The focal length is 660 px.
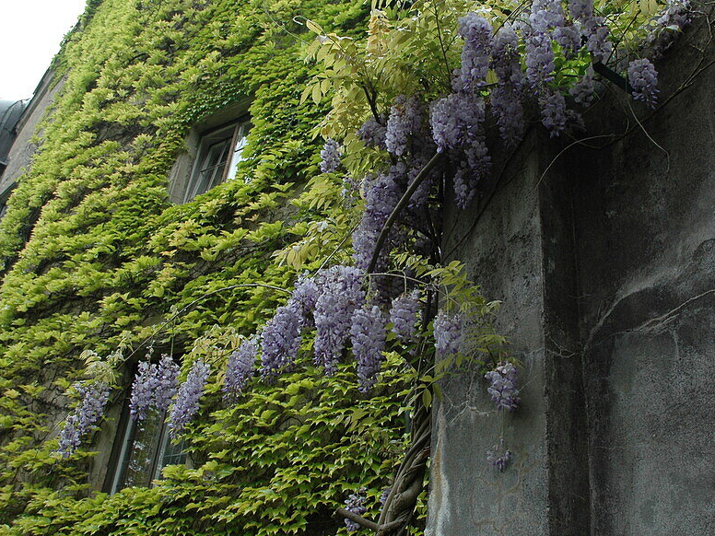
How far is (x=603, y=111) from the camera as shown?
210cm

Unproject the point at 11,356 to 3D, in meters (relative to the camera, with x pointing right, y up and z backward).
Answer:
(-3.43, -0.88, -6.70)

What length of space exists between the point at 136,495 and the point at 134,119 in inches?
204

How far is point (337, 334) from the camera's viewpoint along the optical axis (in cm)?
240

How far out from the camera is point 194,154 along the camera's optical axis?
7708 millimetres

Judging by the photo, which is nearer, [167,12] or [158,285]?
[158,285]

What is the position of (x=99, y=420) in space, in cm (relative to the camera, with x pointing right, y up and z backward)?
(-216, -128, -564)

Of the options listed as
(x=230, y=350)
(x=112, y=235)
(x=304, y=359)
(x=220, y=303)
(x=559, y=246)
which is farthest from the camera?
(x=112, y=235)

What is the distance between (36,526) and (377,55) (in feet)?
15.5

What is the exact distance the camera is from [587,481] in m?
1.75

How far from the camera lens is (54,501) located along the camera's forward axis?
530 centimetres

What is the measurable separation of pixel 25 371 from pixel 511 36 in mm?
6183

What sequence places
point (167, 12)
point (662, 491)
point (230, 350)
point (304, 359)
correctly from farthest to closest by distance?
point (167, 12)
point (304, 359)
point (230, 350)
point (662, 491)

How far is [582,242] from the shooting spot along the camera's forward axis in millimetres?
2014

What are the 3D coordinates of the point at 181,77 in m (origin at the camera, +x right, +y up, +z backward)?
(-2.16, 2.34, -8.24)

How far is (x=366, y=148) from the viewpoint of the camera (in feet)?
8.35

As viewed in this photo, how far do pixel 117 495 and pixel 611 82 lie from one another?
4.50 meters

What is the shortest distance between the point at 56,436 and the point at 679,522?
571cm

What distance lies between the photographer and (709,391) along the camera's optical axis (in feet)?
5.15

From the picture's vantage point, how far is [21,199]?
29.9ft

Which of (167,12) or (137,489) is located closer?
(137,489)

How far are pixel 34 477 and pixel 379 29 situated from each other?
505 cm

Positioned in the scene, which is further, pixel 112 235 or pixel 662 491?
pixel 112 235
